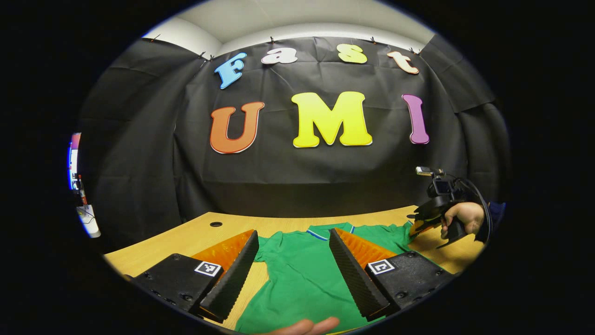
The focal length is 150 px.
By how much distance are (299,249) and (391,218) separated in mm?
396

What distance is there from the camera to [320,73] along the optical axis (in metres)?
0.611

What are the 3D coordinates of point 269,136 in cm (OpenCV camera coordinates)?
(-11.9, -17.1, 62.3)

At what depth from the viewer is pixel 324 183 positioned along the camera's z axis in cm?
58.6

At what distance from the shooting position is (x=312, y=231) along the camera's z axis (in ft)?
1.501

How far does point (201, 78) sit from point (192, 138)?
55.3 centimetres

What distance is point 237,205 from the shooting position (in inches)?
24.90

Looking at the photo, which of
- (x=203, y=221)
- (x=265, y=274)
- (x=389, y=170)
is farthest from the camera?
(x=389, y=170)

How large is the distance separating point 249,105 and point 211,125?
0.238 meters

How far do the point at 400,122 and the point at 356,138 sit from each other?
0.249 meters

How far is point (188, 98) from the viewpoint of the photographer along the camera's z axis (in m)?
0.631

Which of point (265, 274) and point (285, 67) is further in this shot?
point (285, 67)

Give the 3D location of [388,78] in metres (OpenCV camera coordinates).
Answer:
(0.477, -0.546, 0.517)

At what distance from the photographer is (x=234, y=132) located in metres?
0.646

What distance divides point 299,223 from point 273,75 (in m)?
0.837

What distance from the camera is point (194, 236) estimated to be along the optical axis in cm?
36.0

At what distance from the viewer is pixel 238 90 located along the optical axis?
669mm

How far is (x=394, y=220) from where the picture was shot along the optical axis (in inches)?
17.87

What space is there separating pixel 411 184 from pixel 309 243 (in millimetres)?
556

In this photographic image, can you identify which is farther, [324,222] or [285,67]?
[285,67]

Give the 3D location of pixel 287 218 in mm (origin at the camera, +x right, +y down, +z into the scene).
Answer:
(-41, 230, 610)

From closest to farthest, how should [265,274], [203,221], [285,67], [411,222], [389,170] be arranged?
[265,274] < [411,222] < [203,221] < [389,170] < [285,67]

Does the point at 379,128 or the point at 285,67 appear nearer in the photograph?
the point at 379,128
